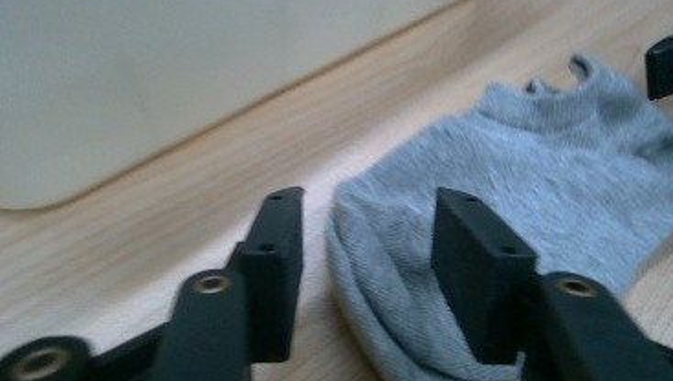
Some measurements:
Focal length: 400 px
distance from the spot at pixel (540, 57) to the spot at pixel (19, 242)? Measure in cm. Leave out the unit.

24.1

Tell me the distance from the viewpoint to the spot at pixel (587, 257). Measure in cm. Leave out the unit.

11.4

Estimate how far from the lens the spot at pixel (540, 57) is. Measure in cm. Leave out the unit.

21.1

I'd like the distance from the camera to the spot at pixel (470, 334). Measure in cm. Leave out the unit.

7.7

